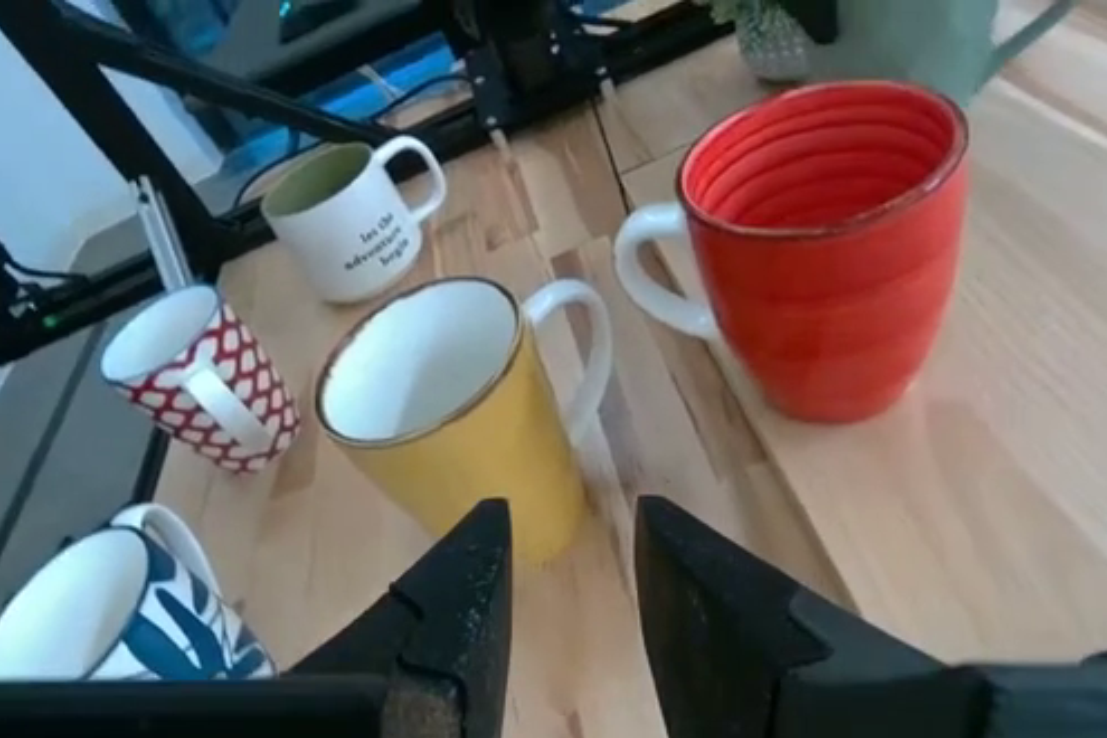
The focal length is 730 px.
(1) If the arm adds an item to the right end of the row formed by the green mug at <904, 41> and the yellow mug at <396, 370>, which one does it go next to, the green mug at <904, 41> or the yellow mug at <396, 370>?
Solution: the green mug
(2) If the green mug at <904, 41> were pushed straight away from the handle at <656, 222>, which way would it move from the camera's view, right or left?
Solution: right
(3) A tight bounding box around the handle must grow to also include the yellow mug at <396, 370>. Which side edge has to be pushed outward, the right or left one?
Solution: left
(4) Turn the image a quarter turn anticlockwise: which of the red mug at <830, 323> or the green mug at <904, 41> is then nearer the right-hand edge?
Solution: the red mug
